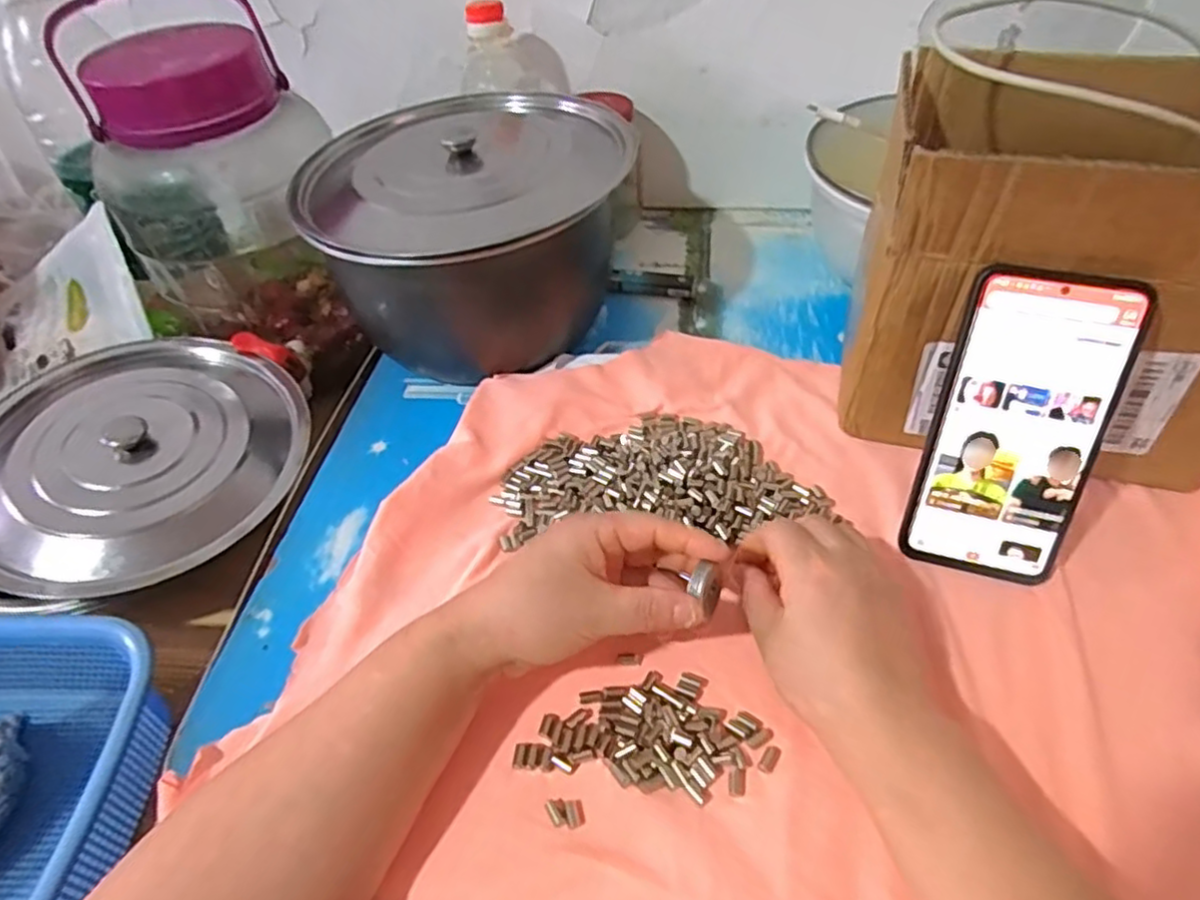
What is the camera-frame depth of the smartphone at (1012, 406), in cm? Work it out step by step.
Edge pixels: (1071, 273), (977, 575)
Actual span parallel to the image plane ≈ 16.3 cm
Span in pixels = √((1071 - 977)² + (575 - 273)²) = 316 px
Focal length ≈ 680 px
Distance = focal length · actual span / span in pixels = 680 · 16.3 / 316 = 35.1 cm
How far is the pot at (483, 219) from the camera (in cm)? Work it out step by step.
Edge pixels: (294, 224), (619, 226)
Actual span parallel to the image plane ≈ 24.6 cm
Span in pixels = √((619 - 294)² + (226 - 224)²) = 325 px
Distance = focal length · actual span / span in pixels = 680 · 24.6 / 325 = 51.5 cm
